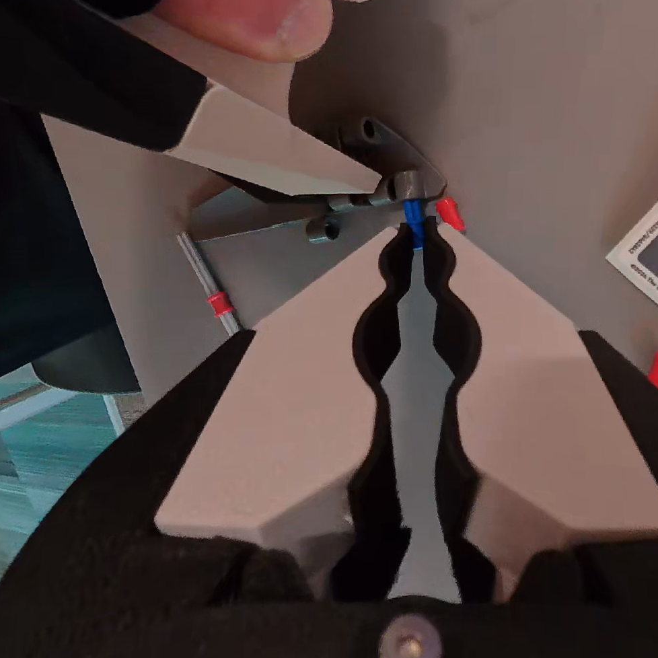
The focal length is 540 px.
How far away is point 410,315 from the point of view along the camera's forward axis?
0.550ft

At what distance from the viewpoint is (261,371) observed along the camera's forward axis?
0.089 m

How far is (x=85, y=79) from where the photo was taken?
0.082m

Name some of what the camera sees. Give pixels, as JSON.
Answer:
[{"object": "blue pin", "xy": [414, 219]}]

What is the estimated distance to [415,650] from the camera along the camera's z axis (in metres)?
0.055

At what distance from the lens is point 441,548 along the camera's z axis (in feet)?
0.639

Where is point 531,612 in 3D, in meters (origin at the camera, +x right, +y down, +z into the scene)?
(0.020, 0.027, 0.053)

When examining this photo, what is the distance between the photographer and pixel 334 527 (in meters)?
0.073

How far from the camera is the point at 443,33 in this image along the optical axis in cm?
12.9

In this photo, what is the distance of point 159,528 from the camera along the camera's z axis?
7.0 cm
